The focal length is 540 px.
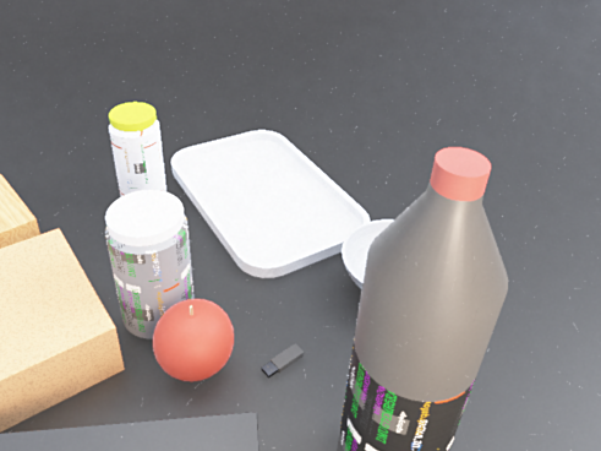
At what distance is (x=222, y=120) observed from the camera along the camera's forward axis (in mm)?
948

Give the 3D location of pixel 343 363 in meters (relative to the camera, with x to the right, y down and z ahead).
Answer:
(0.044, 0.139, 0.571)

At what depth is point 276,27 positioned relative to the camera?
133.0 centimetres

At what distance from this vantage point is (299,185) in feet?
2.631

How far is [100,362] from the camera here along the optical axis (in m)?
0.527

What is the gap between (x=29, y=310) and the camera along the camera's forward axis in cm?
52.3

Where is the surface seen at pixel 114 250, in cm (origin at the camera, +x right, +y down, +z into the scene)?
(-17.2, 2.2, 50.9)

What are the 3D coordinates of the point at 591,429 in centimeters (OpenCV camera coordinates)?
(27.2, 18.9, 52.8)

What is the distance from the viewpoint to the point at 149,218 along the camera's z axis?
0.509 m

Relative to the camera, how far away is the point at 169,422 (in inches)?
17.92

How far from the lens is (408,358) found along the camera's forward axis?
0.341 m

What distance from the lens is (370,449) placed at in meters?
0.417
